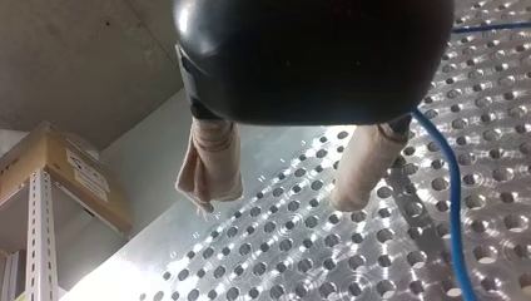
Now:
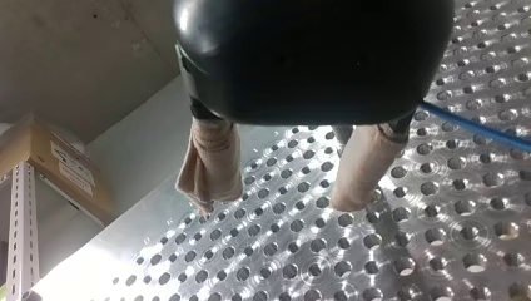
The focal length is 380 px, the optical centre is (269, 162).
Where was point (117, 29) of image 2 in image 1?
[129, 36]
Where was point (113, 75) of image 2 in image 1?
[126, 82]
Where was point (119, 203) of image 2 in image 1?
[134, 209]
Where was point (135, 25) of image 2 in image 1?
[147, 32]
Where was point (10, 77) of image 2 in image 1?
[25, 85]
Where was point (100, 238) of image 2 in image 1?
[124, 252]
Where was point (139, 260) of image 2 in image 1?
[166, 275]
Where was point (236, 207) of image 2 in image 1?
[264, 220]
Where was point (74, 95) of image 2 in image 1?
[88, 103]
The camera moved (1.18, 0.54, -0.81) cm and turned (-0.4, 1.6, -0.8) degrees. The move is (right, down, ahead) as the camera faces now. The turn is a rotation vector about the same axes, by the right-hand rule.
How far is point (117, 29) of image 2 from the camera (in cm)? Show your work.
Match in image 1: (129, 36)
Lens distortion: small
Corrected for the turn = (129, 36) rotated by (0.4, -1.6, 0.8) degrees = (118, 30)
Shift in x = 118 - 117 = 1 px, too small to triangulate
Estimated depth ≈ 210.4 cm
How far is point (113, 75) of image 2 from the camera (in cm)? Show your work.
Match in image 1: (126, 82)
Lens distortion: small
Corrected for the turn = (126, 82) rotated by (0.4, -1.6, 0.8) degrees = (115, 76)
Shift in x = 115 - 113 = 2 px, too small to triangulate
Estimated depth ≈ 217.7 cm
